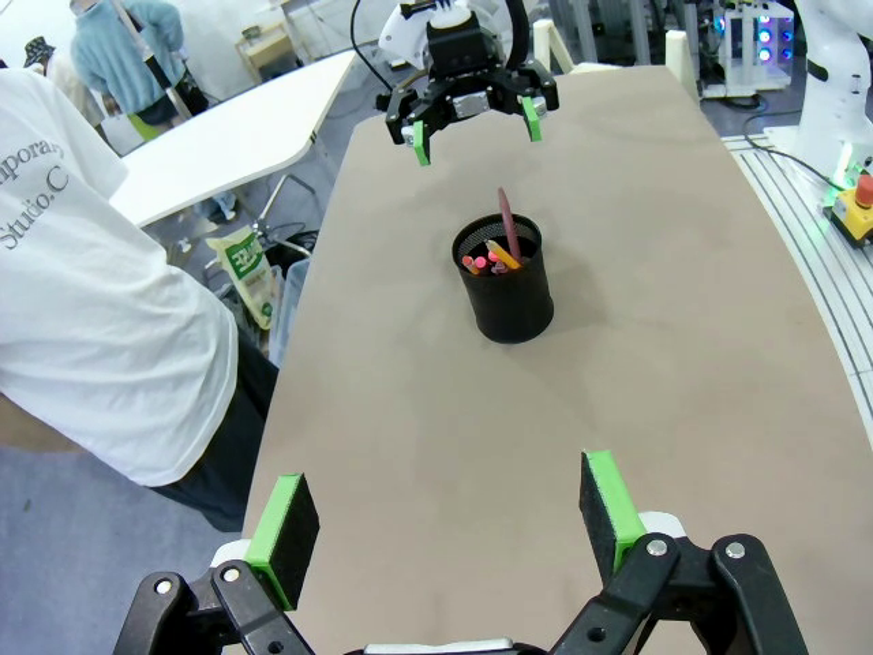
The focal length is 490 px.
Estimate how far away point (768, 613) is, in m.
0.069
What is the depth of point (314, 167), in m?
2.794
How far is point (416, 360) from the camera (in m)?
0.513
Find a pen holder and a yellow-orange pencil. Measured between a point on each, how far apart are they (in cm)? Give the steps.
Pen holder: at (513, 307), depth ~ 44.6 cm
Yellow-orange pencil: at (495, 249), depth ~ 41.7 cm
Gap across the image ~ 5.2 cm
Depth gap = 44.6 - 41.7 = 2.9 cm
Straight-line distance = sqrt(gap across the image**2 + depth gap**2) = sqrt(5.2**2 + 2.9**2) = 6.0 cm
